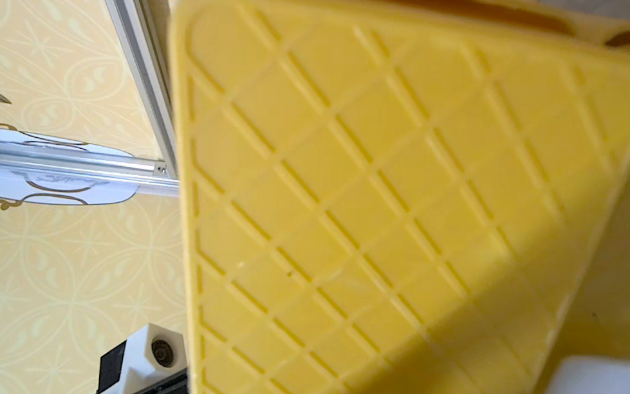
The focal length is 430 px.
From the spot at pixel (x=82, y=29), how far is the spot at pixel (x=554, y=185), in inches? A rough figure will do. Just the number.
24
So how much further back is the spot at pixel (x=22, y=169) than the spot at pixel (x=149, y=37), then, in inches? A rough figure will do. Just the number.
10
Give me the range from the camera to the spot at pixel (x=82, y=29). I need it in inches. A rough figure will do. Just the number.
22
